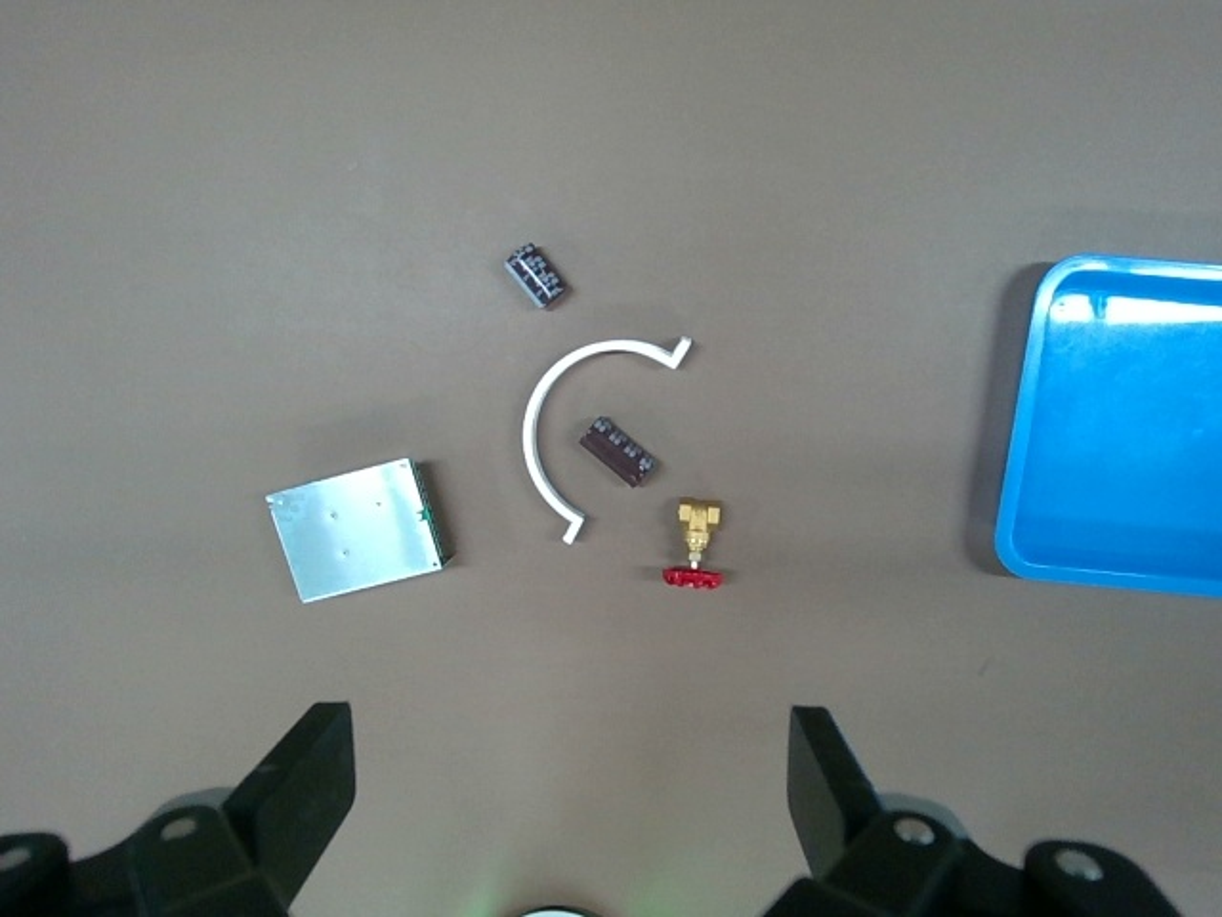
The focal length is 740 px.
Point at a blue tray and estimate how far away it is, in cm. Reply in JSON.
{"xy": [1114, 469], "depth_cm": 62.3}
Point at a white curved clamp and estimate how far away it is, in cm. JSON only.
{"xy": [652, 352], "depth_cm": 60.6}
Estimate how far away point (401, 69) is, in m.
0.600
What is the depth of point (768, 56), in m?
0.588
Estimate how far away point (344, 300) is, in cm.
63.1
